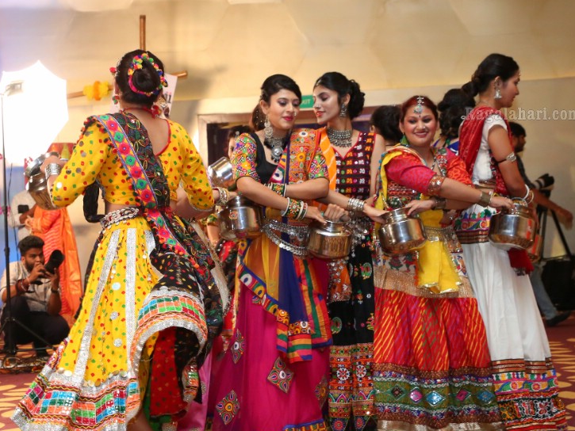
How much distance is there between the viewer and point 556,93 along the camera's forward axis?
883 cm

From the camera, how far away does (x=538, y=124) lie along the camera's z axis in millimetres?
8860

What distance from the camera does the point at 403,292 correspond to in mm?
3773

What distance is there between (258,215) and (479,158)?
38.5 inches

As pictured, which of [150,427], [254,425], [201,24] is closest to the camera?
[150,427]

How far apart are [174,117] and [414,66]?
2.37 metres

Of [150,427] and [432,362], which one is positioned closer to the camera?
[150,427]

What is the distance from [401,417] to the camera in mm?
3699

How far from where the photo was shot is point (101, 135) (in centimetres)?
301

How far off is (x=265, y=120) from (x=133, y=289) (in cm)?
131

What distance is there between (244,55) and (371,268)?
5.41m

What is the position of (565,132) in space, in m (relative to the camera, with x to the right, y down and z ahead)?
(2.63, -0.79, 8.88)

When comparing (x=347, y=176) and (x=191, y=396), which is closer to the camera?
(x=191, y=396)

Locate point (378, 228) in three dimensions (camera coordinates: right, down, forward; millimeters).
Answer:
(361, 52, 3684)

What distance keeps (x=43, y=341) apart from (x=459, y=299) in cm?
353

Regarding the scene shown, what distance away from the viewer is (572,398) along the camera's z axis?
449 cm

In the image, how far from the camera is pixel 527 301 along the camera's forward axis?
3866 mm

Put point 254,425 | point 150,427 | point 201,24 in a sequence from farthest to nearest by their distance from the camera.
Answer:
point 201,24 > point 254,425 > point 150,427

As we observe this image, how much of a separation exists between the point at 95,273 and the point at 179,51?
20.6 feet

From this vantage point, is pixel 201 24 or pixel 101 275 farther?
pixel 201 24

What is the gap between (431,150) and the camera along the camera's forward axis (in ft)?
12.9

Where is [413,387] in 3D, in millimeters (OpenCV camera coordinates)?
(502, 688, 3709)

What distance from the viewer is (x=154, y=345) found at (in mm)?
2915
